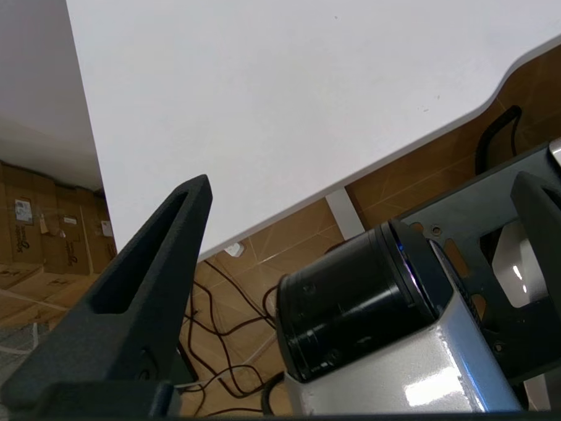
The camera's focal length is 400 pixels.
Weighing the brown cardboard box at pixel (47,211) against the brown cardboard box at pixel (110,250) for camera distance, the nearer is the brown cardboard box at pixel (47,211).
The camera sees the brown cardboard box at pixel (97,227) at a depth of 133 centimetres.
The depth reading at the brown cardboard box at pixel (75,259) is 117 centimetres.
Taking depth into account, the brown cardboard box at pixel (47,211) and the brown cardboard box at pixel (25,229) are 11 centimetres apart.
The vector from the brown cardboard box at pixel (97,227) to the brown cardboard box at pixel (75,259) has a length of 18 centimetres.
